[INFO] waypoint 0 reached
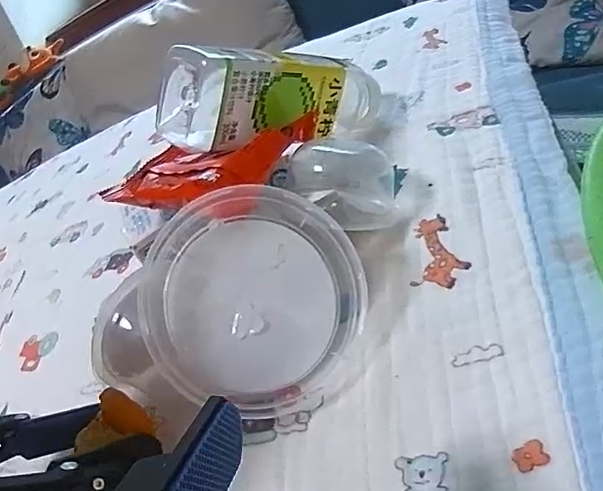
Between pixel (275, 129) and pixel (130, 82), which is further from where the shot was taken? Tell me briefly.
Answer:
Looks like pixel (130, 82).
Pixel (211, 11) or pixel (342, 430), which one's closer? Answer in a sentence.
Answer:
Pixel (342, 430) is closer.
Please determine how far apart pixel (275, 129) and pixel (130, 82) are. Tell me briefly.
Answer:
110.5cm or so.
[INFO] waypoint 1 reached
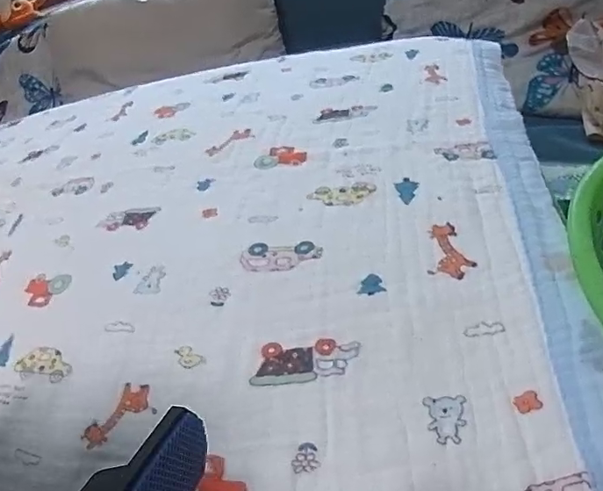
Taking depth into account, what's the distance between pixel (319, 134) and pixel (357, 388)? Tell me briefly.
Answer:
Around 27.4cm, point to point.
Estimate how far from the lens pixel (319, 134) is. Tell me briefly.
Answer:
Roughly 47.4cm.
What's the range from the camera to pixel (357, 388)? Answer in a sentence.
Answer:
The camera is 25.8cm from pixel (357, 388).
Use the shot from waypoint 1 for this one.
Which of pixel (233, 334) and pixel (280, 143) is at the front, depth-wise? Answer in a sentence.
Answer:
Pixel (233, 334) is the nearer one.
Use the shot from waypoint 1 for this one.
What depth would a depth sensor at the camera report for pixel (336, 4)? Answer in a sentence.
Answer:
The camera is 126.6cm from pixel (336, 4).
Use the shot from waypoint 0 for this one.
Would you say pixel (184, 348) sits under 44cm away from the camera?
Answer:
Yep.
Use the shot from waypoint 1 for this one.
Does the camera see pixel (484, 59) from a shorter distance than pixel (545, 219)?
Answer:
Nope.
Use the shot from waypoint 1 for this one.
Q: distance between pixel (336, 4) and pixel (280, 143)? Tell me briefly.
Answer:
~94.5cm
